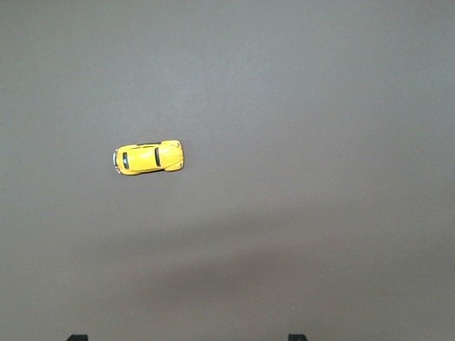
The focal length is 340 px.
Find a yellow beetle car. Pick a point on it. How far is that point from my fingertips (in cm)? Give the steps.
Where the fingertips would meet: at (189, 340), depth ≈ 16.4 cm
Yellow beetle car: at (139, 158), depth ≈ 52.2 cm
Forward = object depth − fingertip depth = 52.2 − 16.4 = 35.8 cm
Right of the fingertips ≈ -10.0 cm
Down from the fingertips ≈ -14.6 cm
Total distance = √(forward² + right² + down²) = √(35.8² + (-10.0)² + (-14.6)²) = 39.9 cm
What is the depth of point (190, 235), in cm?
57.9
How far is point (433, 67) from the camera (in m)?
0.538
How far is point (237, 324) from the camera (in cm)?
61.3
